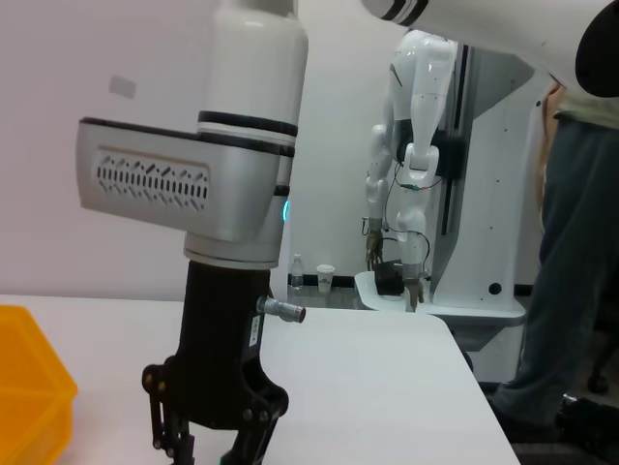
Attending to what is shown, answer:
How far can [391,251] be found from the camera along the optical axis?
2.42 metres

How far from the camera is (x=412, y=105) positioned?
1.80 meters

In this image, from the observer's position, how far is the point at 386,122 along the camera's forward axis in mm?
2146

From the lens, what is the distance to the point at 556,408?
161.7cm

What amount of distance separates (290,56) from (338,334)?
423 mm

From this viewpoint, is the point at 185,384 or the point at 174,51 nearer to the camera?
the point at 185,384

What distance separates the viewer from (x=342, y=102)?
256.7 centimetres

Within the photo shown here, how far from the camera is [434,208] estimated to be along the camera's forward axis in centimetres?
199.1

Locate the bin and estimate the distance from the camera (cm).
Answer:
[29,391], 41.7 cm

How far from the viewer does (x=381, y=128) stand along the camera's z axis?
2201mm

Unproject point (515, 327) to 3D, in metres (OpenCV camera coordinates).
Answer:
(0.723, 0.315, 2.008)

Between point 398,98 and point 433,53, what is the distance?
248 millimetres

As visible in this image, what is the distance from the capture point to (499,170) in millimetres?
1935

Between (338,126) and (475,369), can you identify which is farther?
(338,126)

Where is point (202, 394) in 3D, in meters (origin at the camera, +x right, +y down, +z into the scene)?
(-0.054, 0.087, 0.324)

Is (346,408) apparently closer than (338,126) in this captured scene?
Yes

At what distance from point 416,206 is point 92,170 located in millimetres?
1552

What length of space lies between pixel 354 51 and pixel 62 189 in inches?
79.21
